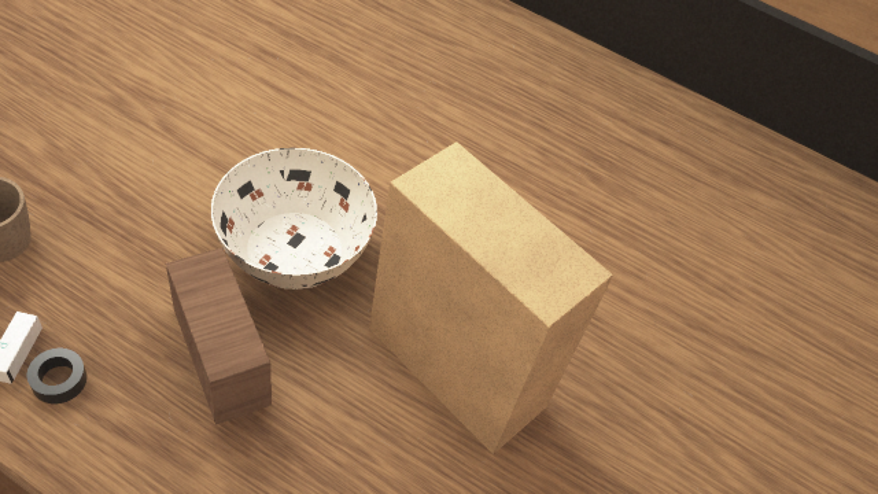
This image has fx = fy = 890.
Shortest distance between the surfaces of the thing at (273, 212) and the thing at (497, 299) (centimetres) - 4.3 centimetres
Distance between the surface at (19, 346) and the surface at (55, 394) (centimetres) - 6.5 centimetres
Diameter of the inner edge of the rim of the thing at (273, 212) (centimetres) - 17.2 centimetres
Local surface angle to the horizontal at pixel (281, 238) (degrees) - 0 degrees
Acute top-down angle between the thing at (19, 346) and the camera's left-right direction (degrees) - 80 degrees
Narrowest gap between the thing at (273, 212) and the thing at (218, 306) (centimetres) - 0.5 centimetres
